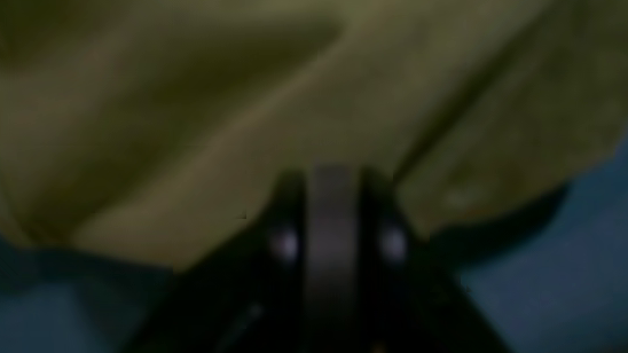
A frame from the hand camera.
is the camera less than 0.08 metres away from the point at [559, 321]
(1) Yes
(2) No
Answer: (2) No
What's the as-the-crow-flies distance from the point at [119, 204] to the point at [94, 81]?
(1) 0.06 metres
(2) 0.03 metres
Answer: (2) 0.03 metres
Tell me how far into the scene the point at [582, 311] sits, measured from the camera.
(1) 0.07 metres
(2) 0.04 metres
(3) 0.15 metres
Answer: (3) 0.15 metres
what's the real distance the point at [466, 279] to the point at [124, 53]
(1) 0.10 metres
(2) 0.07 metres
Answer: (1) 0.10 metres
